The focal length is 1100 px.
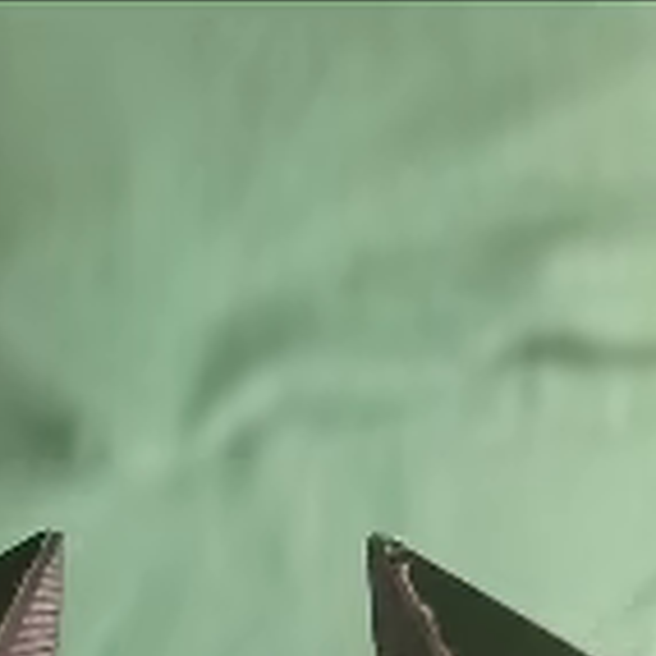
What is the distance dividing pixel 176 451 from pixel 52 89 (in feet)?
0.307

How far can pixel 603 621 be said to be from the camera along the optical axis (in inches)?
15.78

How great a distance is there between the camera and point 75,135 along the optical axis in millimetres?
210

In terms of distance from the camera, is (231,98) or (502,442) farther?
(502,442)

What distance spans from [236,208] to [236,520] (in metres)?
0.086

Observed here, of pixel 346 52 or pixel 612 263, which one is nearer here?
pixel 346 52

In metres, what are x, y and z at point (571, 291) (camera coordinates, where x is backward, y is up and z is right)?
(-0.310, 0.010, 0.066)

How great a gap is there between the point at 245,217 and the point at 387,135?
38 millimetres

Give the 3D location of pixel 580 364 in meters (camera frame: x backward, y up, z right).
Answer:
(-0.327, -0.011, 0.073)

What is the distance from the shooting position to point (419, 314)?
0.926 ft

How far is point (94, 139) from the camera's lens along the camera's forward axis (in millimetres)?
212

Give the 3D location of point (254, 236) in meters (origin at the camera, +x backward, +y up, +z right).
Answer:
(-0.243, 0.020, -0.016)

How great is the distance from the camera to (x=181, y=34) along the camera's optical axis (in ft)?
0.699

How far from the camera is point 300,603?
12.10 inches

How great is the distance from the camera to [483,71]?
25.8 cm

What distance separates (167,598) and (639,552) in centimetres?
18.9

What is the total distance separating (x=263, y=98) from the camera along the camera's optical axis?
0.229 meters

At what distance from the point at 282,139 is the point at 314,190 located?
0.051 ft

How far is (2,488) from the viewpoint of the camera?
9.16 inches

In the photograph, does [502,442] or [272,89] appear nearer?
[272,89]

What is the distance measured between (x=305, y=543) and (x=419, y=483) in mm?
38
